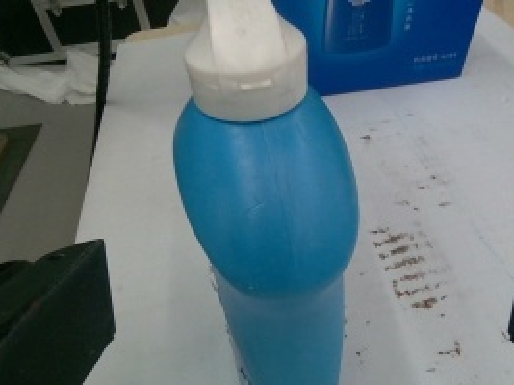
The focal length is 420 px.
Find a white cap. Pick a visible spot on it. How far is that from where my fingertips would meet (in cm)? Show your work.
Where the fingertips would meet: pixel (303, 255), depth ≈ 11.2 cm
White cap: pixel (247, 66), depth ≈ 10.0 cm
Forward = object depth − fingertip depth = 10.0 − 11.2 = -1.2 cm
Right of the fingertips ≈ -1.4 cm
Down from the fingertips ≈ -4.6 cm
Distance = √(forward² + right² + down²) = √((-1.2)² + (-1.4)² + (-4.6)²) = 5.0 cm
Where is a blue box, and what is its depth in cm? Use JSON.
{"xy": [384, 43], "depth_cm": 40.6}
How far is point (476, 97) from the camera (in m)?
0.42
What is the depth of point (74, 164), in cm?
148.0
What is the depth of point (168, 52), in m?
0.54
